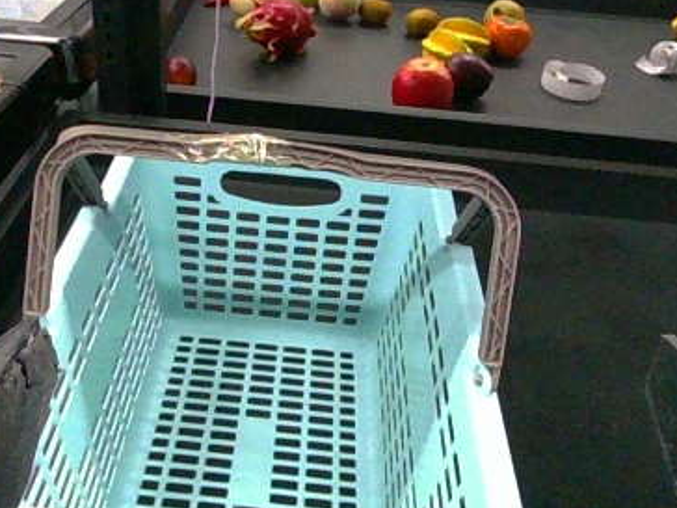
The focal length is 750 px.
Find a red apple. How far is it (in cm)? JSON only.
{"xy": [181, 69], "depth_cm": 117.4}
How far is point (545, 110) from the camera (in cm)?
124.7
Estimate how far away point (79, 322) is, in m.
0.508
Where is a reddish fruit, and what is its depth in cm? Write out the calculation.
Location: (424, 84)
Edges: (393, 82), (452, 82)
Size in the image = 452 - 393 = 59 px
Real size ≈ 9.4 cm
Depth = focal length * real size / size in the image = 750 * 9.4 / 59 = 119.5 cm
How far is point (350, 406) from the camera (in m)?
0.686
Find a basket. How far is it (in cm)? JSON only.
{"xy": [270, 462], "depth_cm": 63.0}
